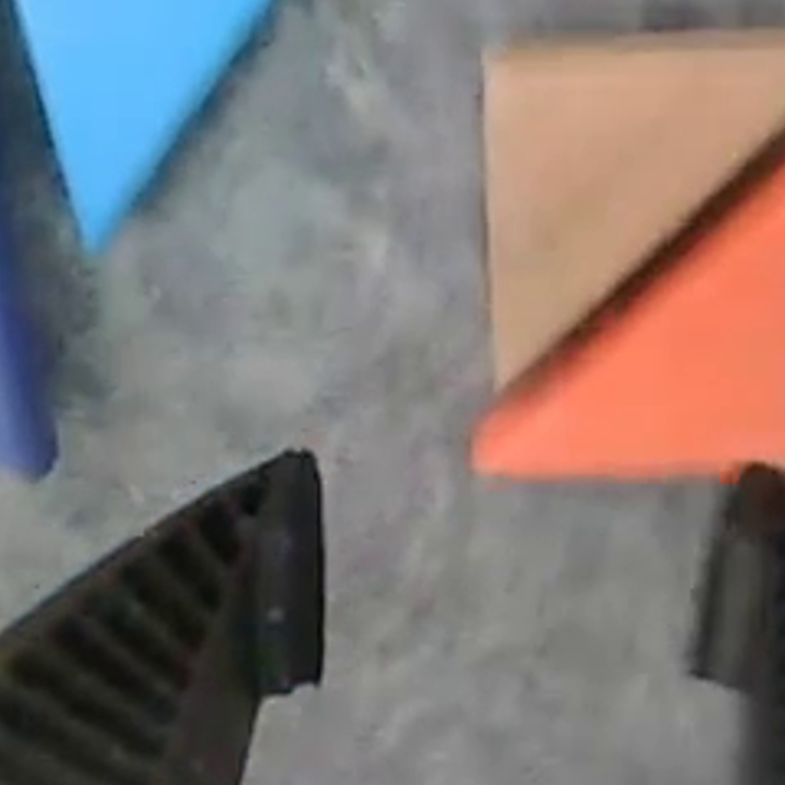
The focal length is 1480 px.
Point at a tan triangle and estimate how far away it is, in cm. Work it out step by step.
Location: (619, 161)
Opposite edges: (516, 42), (686, 224)
Span in the image = √((686 - 516)² + (224 - 42)²) = 249 px
Physical span ≈ 2.5 cm
Depth = focal length × physical span / span in the image = 1480 × 2.5 / 249 = 14.9 cm
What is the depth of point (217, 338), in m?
0.159
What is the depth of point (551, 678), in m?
0.176
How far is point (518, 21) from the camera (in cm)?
14.4
